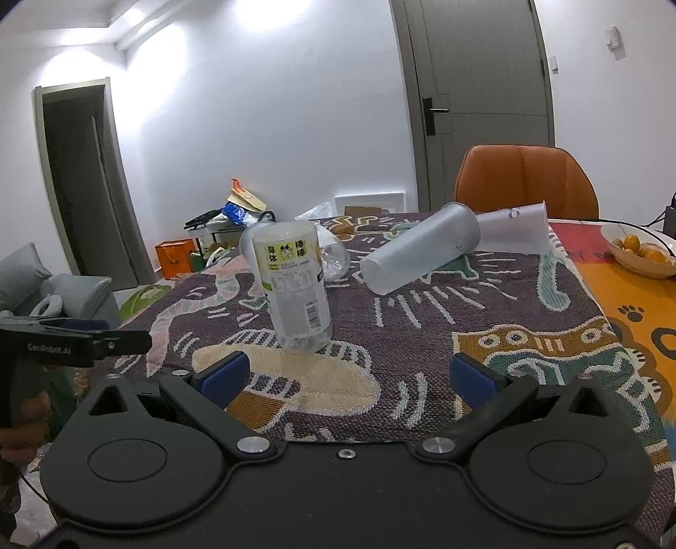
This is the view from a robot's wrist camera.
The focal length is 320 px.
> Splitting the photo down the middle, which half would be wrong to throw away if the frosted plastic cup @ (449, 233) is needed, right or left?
Right.
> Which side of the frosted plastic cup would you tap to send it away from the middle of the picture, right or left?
Left.
